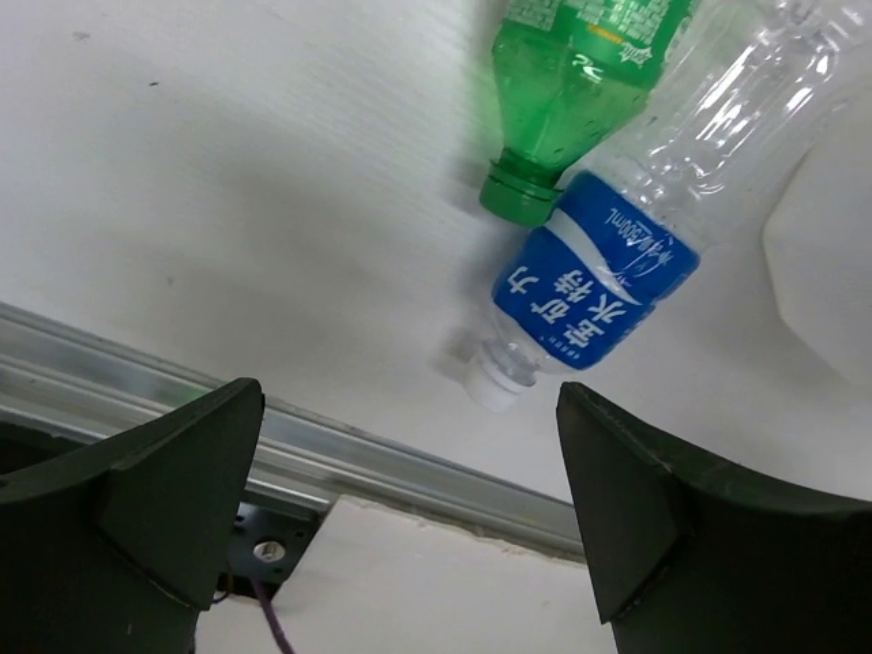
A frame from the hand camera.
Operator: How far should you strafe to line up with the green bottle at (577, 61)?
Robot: Right 55 millimetres
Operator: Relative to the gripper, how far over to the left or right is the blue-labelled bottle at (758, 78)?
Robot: Right 151 millimetres
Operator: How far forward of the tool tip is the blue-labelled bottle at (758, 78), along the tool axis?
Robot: 154 millimetres
